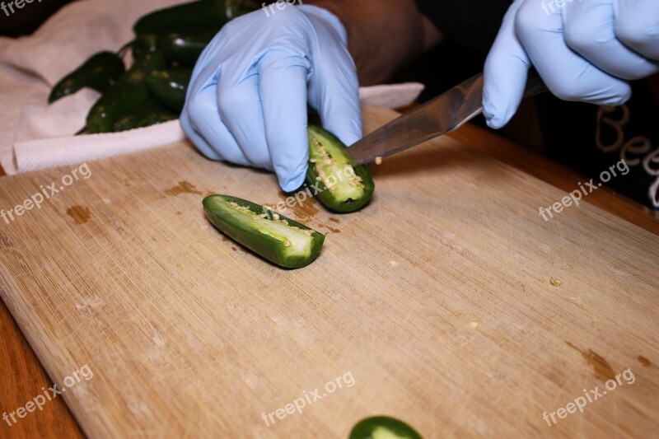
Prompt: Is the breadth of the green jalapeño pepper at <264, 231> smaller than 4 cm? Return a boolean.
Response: True

